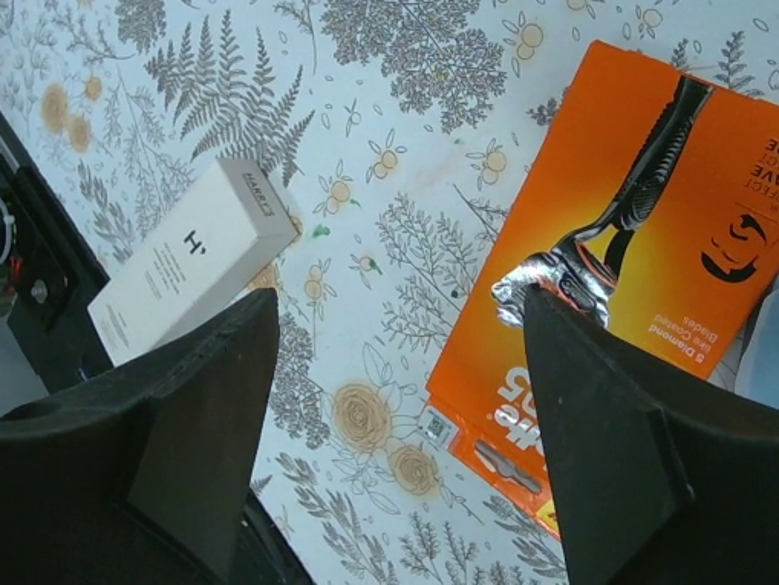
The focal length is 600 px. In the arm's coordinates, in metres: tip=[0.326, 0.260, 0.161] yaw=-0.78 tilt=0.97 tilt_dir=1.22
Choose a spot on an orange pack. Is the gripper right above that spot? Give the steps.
Orange pack: pixel (675, 187)
Spot straight below the gripper: (553, 263)
Gap right in the picture ≈ 0.048 m
Gap up in the picture ≈ 0.032 m
Picture right, in the arm's axes = (cos(yaw), sin(yaw)) = (cos(-0.78), sin(-0.78)) = (0.711, -0.703)
Picture up, in the arm's axes = (-sin(yaw), cos(yaw)) = (0.703, 0.711)
Move = gap right * picture right + gap up * picture up = 0.048 * (0.711, -0.703) + 0.032 * (0.703, 0.711) = (0.057, -0.011) m
Goal = tip + move = (0.326, 0.260) + (0.057, -0.011) = (0.383, 0.249) m
Length of the move = sqrt(0.057^2 + (-0.011)^2) = 0.058 m
Lined up (within 0.02 m)? 0.058 >= 0.02, so no
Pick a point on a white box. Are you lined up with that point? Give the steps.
White box: pixel (230, 225)
Spot straight below the gripper: (553, 263)
Gap right in the picture ≈ -0.181 m
Gap up in the picture ≈ 0.014 m
Picture right, in the arm's axes = (cos(yaw), sin(yaw)) = (cos(-0.78), sin(-0.78)) = (0.711, -0.703)
Picture up, in the arm's axes = (-sin(yaw), cos(yaw)) = (0.703, 0.711)
Move = gap right * picture right + gap up * picture up = -0.181 * (0.711, -0.703) + 0.014 * (0.703, 0.711) = (-0.119, 0.137) m
Goal = tip + move = (0.326, 0.260) + (-0.119, 0.137) = (0.207, 0.397) m
Length of the move = sqrt((-0.119)^2 + 0.137^2) = 0.181 m
Lined up (within 0.02 m)? 0.181 >= 0.02, so no
